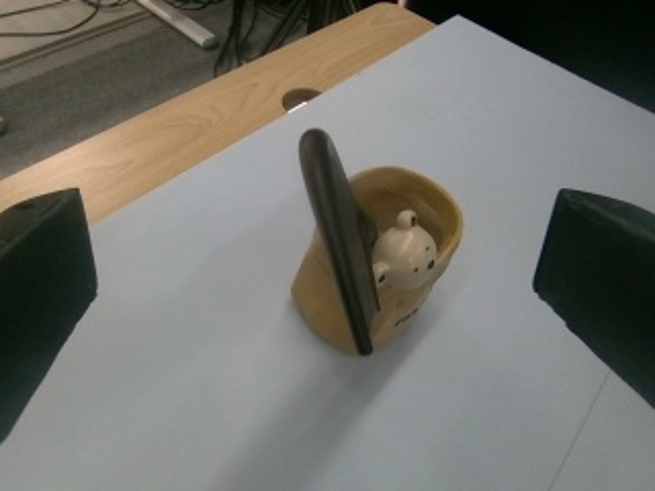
The distance between the camera and pixel (371, 174) comes out to 24.7 centimetres.
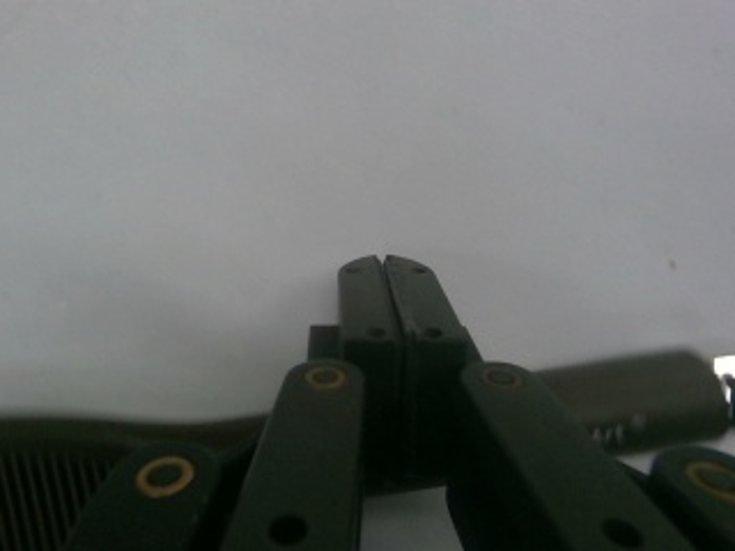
The distance between the camera and pixel (205, 74) comes out to 12.2 centimetres.
